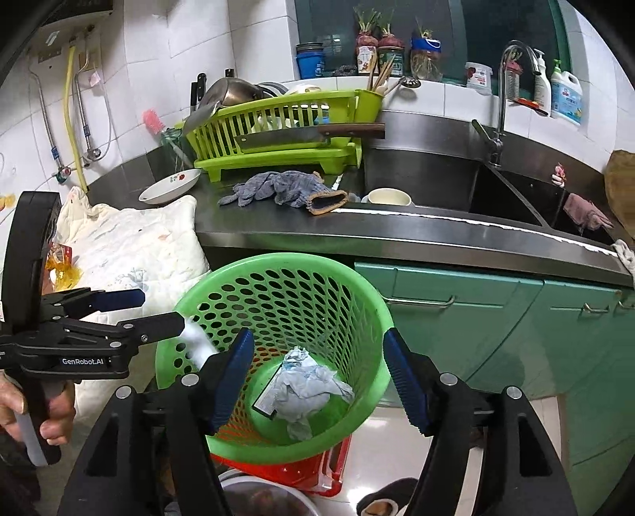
### Locate a green perforated basket with one point. (Use "null" if it's out of view.)
<278, 265>

### Measure the straight-line distance from point <230, 117> to point <435, 425>. Give it in centimeters. A rough figure will do. Write numbers in words.
Fifty-five centimetres

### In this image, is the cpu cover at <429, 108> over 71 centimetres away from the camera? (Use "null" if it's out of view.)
null

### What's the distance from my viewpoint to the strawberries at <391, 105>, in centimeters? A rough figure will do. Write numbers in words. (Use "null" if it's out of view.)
null

